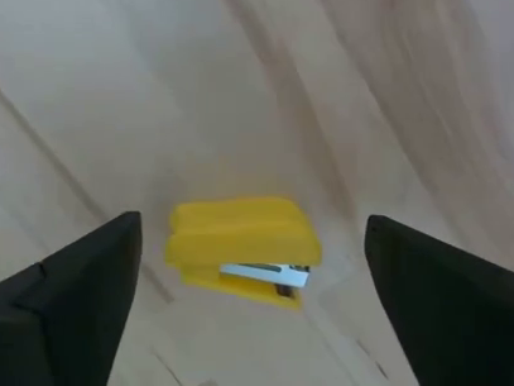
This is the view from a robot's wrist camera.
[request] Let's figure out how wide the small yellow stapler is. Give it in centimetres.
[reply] 2.5 centimeters
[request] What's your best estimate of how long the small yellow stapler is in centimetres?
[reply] 3.7 centimeters
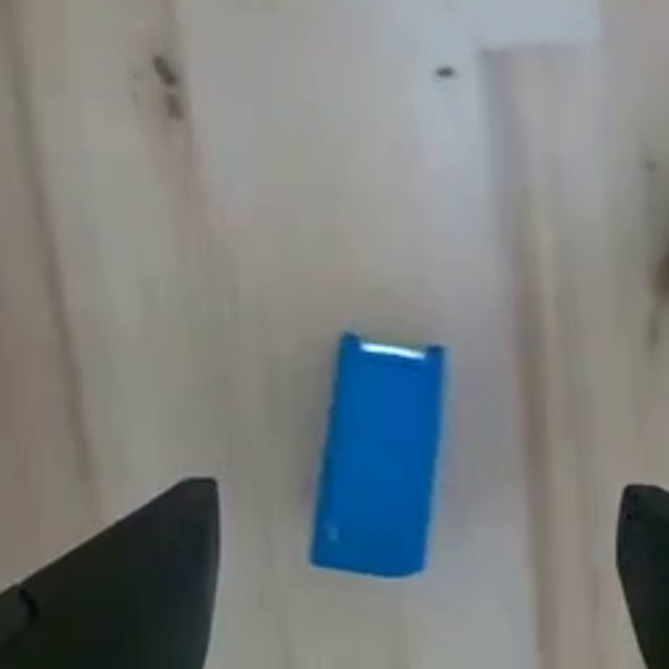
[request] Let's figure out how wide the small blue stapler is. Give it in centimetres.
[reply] 1.8 centimeters
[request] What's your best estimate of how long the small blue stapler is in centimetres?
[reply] 3.6 centimeters
